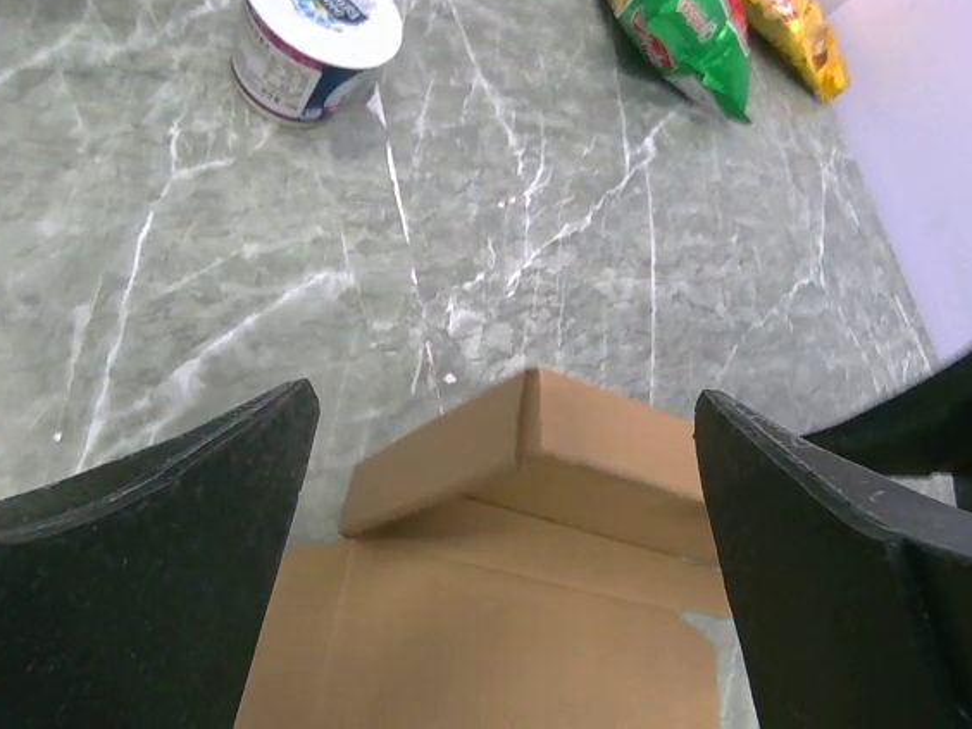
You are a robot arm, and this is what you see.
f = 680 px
<question>If the camera turned away from the yogurt cup by mistake, from which edge of the view would the yogurt cup leave, left or right?</question>
<answer>left</answer>
<question>If you counted objects on each side of the photo's vertical midline, which side's count, left or right, would include the yogurt cup?</question>
<answer>left</answer>
